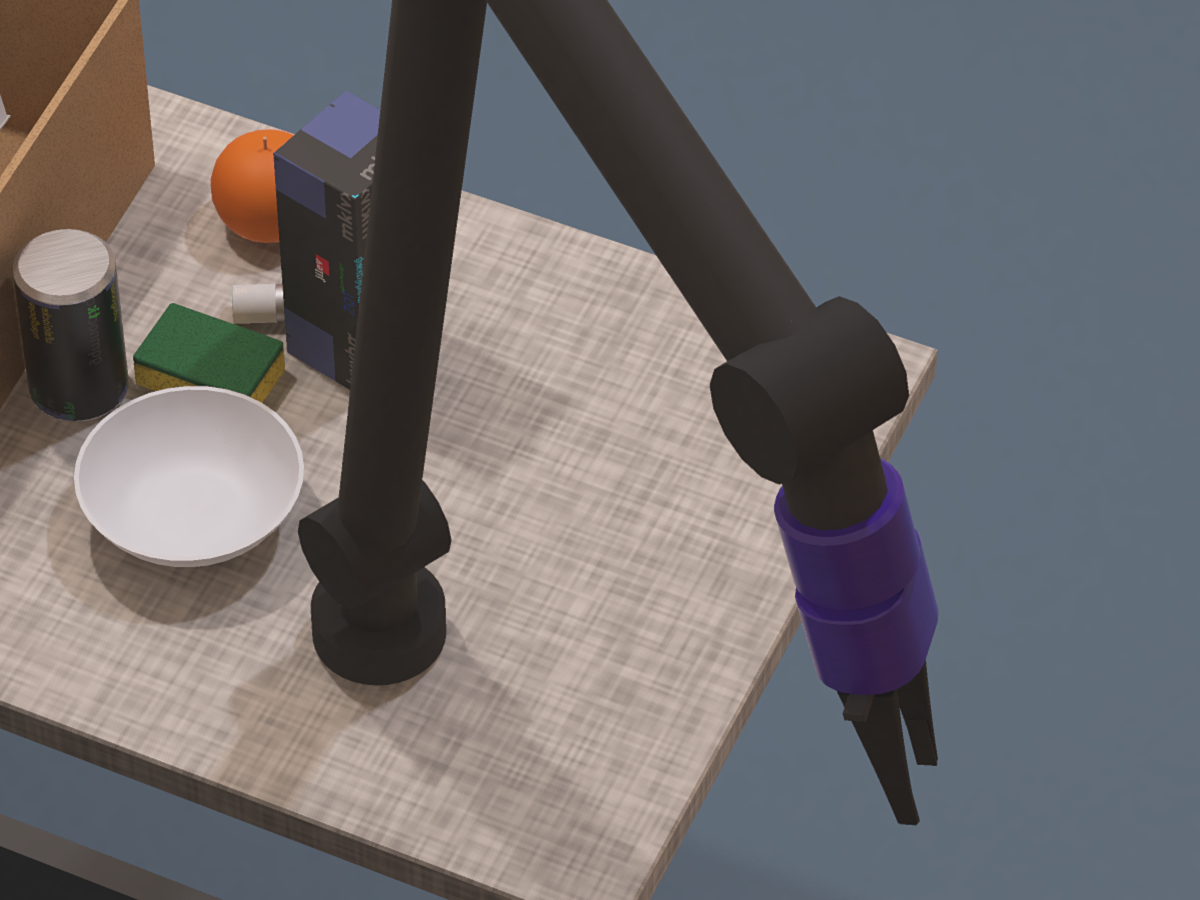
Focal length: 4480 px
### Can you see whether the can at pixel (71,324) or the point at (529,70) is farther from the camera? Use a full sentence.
Of the two, the can at pixel (71,324) and the point at (529,70), the farther is the point at (529,70).

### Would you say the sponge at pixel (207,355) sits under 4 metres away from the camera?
Yes.

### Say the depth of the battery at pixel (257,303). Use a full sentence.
The distance from the camera to the battery at pixel (257,303) is 2.99 metres.

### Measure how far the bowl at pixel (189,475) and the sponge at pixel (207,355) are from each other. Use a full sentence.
The bowl at pixel (189,475) and the sponge at pixel (207,355) sit about 0.09 metres from each other.

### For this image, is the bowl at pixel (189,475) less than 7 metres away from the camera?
Yes.

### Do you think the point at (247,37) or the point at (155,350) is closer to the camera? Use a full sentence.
In the comparison between the point at (247,37) and the point at (155,350), the closer to the camera is the point at (155,350).

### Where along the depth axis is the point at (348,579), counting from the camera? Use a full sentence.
In this image, the depth of the point at (348,579) is roughly 2.73 metres.

